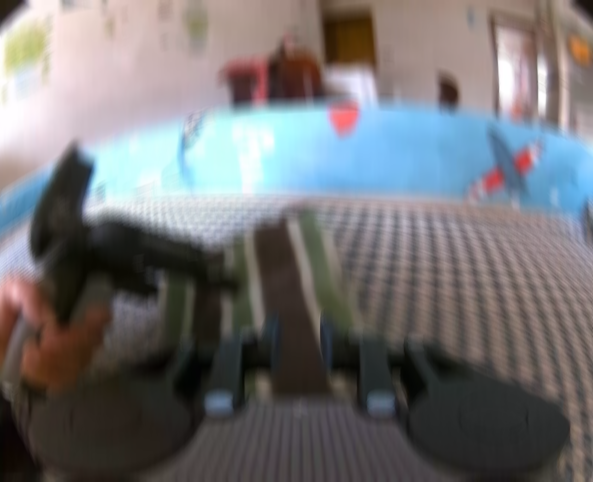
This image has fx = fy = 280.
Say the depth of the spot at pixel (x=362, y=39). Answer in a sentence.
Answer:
I'd say 3.06 m.
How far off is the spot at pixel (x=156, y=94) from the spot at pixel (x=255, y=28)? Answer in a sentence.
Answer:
My estimate is 1.21 m.
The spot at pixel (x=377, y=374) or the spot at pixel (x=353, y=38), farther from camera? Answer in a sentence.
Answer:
The spot at pixel (x=353, y=38) is deeper.
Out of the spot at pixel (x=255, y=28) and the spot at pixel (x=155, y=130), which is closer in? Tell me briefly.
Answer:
The spot at pixel (x=155, y=130), I think.
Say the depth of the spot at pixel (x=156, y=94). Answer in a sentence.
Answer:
The camera is 1.36 m from the spot at pixel (x=156, y=94).
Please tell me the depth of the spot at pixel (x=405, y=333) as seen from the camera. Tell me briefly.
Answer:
Close to 0.21 m.
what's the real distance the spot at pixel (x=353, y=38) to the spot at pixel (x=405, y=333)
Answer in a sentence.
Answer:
It comes to 4.47 m.
